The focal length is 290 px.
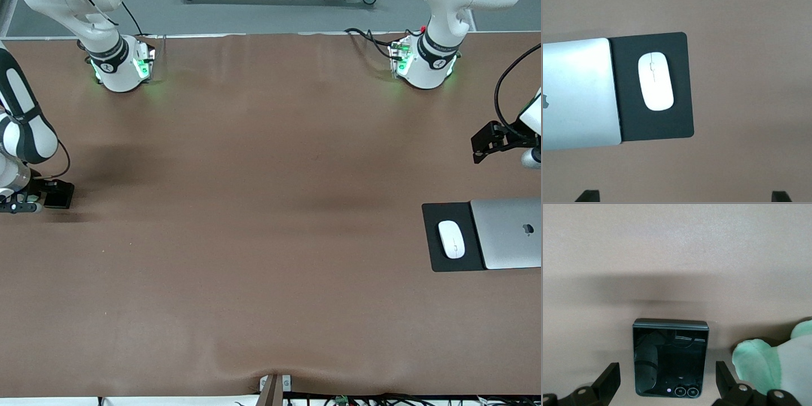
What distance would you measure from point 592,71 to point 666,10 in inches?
7.36

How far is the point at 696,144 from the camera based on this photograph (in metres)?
0.589

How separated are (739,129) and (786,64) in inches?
6.15

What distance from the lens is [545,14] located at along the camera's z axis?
588mm

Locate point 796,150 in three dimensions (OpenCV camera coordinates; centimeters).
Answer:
(24.0, 10.0, 56.8)

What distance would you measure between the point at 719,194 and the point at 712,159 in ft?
0.247

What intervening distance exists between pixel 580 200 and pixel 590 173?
0.509 meters

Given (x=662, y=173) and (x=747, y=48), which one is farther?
(x=662, y=173)

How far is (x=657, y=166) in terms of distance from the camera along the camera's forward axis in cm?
60.3

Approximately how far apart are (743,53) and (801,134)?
0.199 m

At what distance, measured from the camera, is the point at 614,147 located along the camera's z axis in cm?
60.8

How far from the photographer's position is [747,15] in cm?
54.5

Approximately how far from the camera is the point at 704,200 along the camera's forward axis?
0.602 metres

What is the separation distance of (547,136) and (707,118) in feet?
1.062

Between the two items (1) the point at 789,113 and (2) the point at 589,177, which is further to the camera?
(2) the point at 589,177

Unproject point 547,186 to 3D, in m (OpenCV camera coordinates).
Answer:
(-0.270, 0.179, 0.635)

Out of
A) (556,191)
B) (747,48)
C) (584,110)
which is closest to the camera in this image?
(747,48)

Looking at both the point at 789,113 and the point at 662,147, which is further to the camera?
the point at 662,147

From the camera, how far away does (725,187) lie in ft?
1.948

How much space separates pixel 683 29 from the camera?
1.844 feet

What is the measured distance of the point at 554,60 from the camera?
58.5 centimetres

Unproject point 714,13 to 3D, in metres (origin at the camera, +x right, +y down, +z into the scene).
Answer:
(0.070, -0.169, 0.551)

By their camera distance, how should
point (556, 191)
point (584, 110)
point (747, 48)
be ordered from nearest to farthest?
1. point (747, 48)
2. point (584, 110)
3. point (556, 191)
